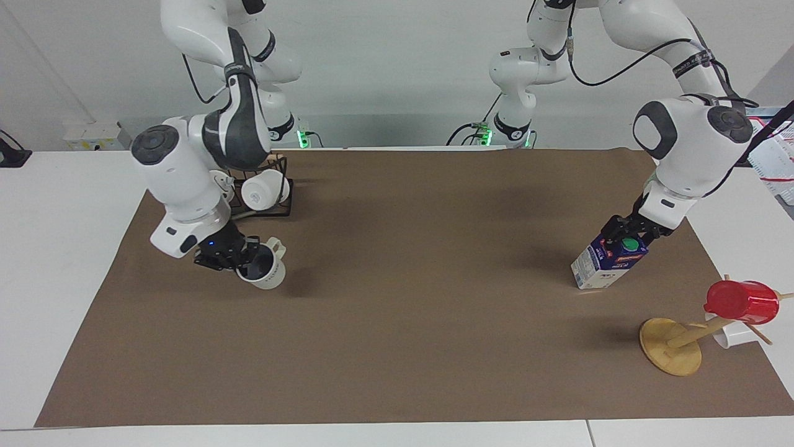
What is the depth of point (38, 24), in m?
1.47
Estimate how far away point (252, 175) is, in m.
0.96
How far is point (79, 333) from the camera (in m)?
0.87
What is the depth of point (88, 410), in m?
0.78
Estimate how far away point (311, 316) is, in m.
0.91
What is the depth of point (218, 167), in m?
0.65
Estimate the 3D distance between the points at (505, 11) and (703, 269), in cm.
114.8
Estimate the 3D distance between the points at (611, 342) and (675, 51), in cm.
62.5
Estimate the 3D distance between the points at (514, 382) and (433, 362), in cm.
18.0
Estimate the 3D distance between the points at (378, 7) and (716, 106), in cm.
124.3
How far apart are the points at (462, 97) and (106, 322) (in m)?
1.61
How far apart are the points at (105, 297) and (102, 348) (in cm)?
13.1
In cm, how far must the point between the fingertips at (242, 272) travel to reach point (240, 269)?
3.0
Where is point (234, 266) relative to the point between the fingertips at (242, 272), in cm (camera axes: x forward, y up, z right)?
-3.5, 1.7, -0.1
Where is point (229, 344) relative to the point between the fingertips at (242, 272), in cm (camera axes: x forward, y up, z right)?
4.7, -17.0, -4.7
